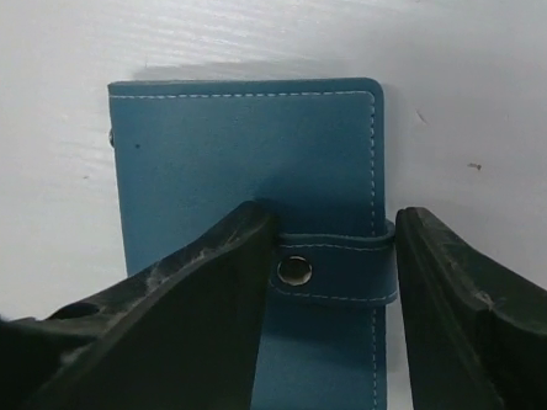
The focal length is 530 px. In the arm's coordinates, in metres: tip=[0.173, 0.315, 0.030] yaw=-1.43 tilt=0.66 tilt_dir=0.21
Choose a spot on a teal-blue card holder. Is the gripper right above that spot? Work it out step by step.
Teal-blue card holder: at (243, 156)
Where the gripper would land: (334, 213)
Gap right in the image ≈ -0.027 m
Gap up in the image ≈ 0.016 m
Image right, in the arm's axes = (cos(yaw), sin(yaw)) = (cos(-1.43), sin(-1.43)) = (0.140, -0.990)
Image up, in the arm's axes = (-sin(yaw), cos(yaw)) = (0.990, 0.140)
Move = gap right · image right + gap up · image up = -0.027 · (0.140, -0.990) + 0.016 · (0.990, 0.140) = (0.012, 0.029) m
New position = tip + move = (0.173, 0.315) + (0.012, 0.029) = (0.185, 0.344) m
Length of the move = √(0.012² + 0.029²) = 0.031 m
Lined up (within 0.02 m)? 0.031 ≥ 0.02, so no
